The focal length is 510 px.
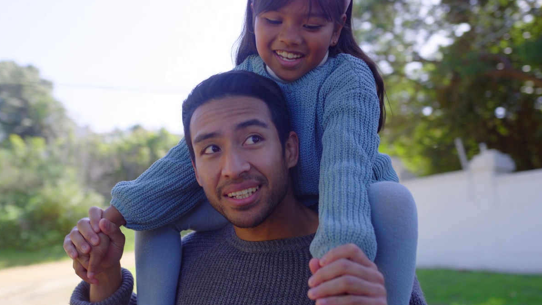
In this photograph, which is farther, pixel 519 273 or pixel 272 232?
pixel 519 273

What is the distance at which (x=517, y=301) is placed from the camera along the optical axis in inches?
235

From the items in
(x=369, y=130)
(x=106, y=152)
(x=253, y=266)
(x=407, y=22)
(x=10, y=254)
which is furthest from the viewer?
(x=106, y=152)

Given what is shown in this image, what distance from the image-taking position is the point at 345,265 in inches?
43.5

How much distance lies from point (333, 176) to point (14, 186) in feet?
46.1

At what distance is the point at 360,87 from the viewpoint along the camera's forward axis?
1.55m

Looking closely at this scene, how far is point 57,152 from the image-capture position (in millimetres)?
15080

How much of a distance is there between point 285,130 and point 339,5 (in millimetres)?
580

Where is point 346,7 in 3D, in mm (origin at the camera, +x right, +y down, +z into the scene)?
(293, -561, 1986)

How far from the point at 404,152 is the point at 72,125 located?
36.1ft

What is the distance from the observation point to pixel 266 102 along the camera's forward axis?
1.68 m

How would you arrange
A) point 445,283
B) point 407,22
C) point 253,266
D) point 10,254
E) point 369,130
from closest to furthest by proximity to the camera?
point 369,130
point 253,266
point 445,283
point 407,22
point 10,254

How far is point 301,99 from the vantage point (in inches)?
68.4

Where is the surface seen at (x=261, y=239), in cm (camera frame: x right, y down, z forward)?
(-3, 30, 178)

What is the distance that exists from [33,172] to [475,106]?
11173 millimetres

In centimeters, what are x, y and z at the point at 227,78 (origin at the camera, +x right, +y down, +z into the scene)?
(-15, -25, 174)

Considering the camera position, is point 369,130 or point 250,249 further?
point 250,249

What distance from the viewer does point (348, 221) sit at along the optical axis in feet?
3.92

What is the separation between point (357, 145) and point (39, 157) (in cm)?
1461

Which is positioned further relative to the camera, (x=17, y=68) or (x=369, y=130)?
(x=17, y=68)

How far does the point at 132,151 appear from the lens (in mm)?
16163

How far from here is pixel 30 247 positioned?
40.5 ft

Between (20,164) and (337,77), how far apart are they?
14.2m
